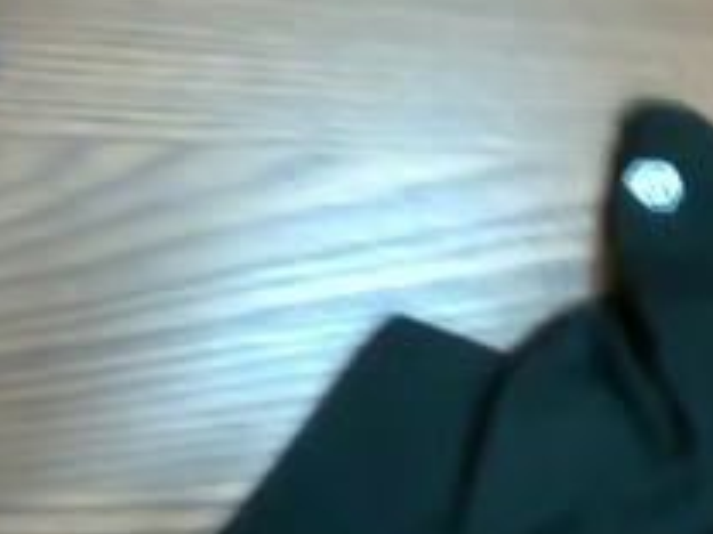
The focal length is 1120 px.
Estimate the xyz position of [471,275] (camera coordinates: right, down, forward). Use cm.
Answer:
(4.4, 0.3, 41.9)

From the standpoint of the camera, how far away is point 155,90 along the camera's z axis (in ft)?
1.338

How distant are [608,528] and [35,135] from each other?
0.245 meters

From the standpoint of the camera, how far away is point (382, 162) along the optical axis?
1.372 ft

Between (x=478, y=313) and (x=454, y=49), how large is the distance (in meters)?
0.102

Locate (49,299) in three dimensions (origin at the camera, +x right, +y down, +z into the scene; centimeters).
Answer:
(-10.1, 1.1, 39.3)

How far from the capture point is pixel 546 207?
0.427 meters

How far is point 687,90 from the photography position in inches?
17.45

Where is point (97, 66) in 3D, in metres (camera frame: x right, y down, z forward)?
(-0.088, -0.070, 0.406)

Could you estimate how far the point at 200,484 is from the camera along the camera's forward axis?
0.393 meters

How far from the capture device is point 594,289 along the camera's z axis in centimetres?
42.6

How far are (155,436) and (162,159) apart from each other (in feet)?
0.316

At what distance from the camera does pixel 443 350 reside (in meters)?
0.409

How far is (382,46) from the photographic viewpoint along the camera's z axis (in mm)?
424

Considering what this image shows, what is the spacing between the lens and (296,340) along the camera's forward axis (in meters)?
0.405
